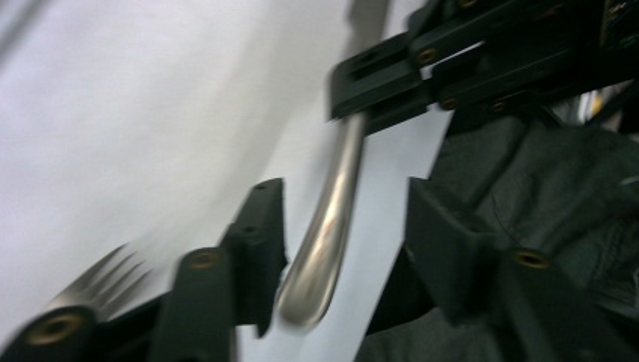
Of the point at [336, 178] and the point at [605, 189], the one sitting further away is the point at [605, 189].
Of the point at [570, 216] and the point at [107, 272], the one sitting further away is the point at [570, 216].
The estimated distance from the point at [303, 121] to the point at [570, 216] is 24.9 cm.
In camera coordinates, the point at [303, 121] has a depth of 19.4 cm.
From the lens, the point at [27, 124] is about 15.6 cm away.
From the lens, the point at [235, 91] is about 18.4 cm away.
